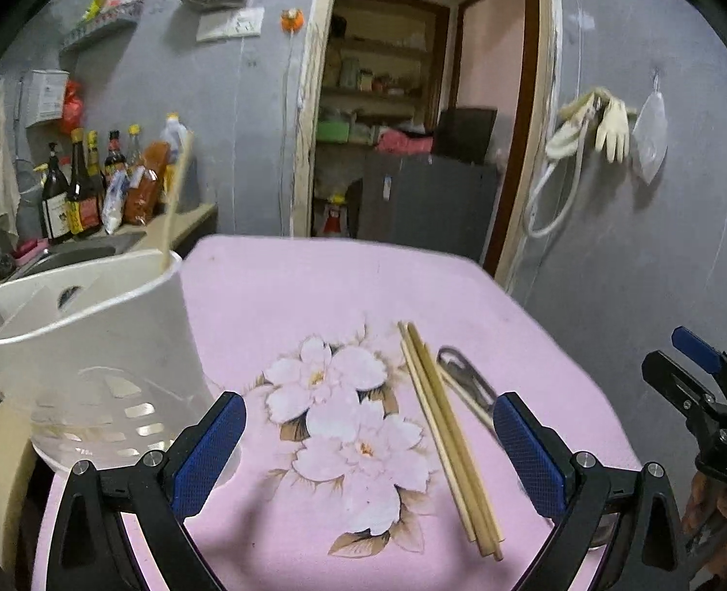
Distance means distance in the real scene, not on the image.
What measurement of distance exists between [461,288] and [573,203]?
27.90 inches

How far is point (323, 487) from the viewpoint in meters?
0.146

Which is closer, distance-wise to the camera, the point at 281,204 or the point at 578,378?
the point at 578,378

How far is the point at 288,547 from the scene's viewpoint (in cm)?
11.0

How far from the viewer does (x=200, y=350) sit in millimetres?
235

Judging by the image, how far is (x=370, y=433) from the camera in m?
0.187

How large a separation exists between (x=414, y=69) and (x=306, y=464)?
7.339ft

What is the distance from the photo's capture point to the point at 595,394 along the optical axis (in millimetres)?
224

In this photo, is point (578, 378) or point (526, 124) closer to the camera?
point (578, 378)

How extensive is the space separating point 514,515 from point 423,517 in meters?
0.062

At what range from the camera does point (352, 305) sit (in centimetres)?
32.2

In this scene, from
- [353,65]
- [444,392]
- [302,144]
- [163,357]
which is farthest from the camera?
[353,65]

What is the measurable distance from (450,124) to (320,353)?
153.3 centimetres

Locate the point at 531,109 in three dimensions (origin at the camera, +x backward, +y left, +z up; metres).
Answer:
(-0.721, -0.545, 0.618)

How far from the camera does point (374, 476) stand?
15.7cm

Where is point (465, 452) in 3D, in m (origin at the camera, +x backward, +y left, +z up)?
(-0.178, -0.071, -0.108)

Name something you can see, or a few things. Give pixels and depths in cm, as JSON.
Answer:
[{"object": "dark grey cabinet", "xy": [428, 206], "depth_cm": 118.9}]

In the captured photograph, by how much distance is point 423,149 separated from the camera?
1.547 metres
